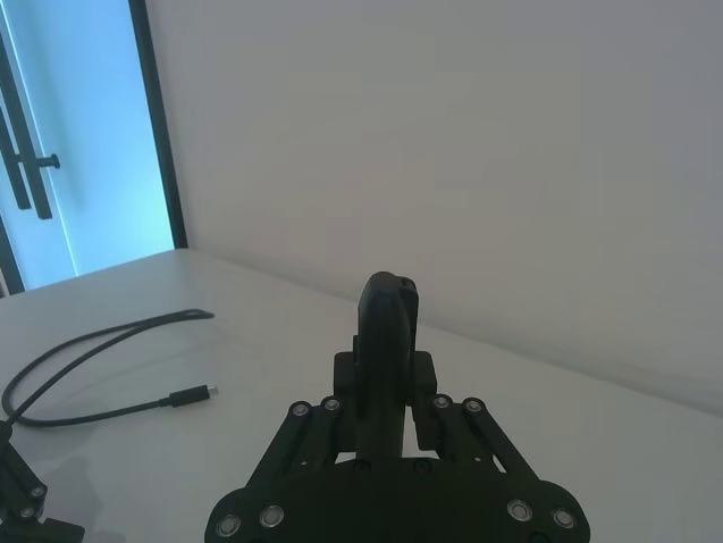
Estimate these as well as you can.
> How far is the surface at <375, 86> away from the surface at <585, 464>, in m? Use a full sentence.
Measured point to point, the surface at <375, 86> and the surface at <585, 464> are 0.380 m apart.
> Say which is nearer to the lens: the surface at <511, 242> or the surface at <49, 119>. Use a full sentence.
Weighing the surface at <511, 242> against the surface at <49, 119> for camera distance, the nearer is the surface at <511, 242>.
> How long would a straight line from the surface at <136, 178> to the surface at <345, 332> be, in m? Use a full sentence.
The surface at <136, 178> and the surface at <345, 332> are 0.730 m apart.
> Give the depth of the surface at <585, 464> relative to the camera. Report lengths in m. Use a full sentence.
The surface at <585, 464> lies at roughly 0.276 m from the camera.
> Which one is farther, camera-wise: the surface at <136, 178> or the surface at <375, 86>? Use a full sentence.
From the camera's viewpoint, the farther of the surface at <136, 178> and the surface at <375, 86> is the surface at <136, 178>.
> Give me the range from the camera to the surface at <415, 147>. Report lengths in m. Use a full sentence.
The surface at <415, 147> is at a depth of 0.446 m.
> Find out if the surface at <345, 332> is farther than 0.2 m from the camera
Yes.
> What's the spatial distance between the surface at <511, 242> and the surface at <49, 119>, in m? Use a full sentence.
Going straight from the surface at <511, 242> to the surface at <49, 119> covers 1.273 m.
